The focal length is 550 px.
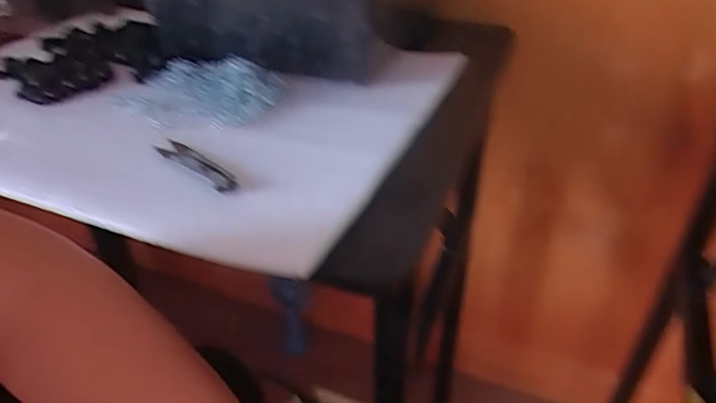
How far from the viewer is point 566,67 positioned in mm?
1085

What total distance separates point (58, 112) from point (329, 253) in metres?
0.32

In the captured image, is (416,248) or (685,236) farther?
(685,236)

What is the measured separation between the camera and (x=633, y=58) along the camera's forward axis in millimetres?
1034

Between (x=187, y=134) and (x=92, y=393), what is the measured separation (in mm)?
230

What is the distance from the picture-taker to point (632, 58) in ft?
3.40

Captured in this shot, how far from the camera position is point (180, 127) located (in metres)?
0.47

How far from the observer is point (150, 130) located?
47.5cm

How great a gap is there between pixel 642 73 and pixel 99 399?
1101 mm

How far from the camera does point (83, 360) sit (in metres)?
0.31

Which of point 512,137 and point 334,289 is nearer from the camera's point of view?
point 334,289

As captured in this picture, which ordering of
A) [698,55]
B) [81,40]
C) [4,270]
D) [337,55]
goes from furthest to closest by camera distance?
[698,55] > [81,40] > [337,55] > [4,270]

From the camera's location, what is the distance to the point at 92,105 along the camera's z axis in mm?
510

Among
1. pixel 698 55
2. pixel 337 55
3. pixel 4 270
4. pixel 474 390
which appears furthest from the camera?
pixel 474 390

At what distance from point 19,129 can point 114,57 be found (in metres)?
0.14

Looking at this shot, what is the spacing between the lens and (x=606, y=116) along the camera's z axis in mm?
1209

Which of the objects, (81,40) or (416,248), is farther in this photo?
(81,40)

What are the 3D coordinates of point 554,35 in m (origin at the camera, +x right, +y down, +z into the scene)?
(0.351, -0.296, 0.980)

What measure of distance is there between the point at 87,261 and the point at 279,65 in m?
0.30

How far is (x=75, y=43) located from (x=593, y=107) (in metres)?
1.02

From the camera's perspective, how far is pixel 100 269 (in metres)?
0.34

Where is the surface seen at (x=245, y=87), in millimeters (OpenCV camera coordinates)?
(-103, -105, 505)

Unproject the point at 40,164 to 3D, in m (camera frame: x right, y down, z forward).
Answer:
(-0.269, -0.031, 0.463)
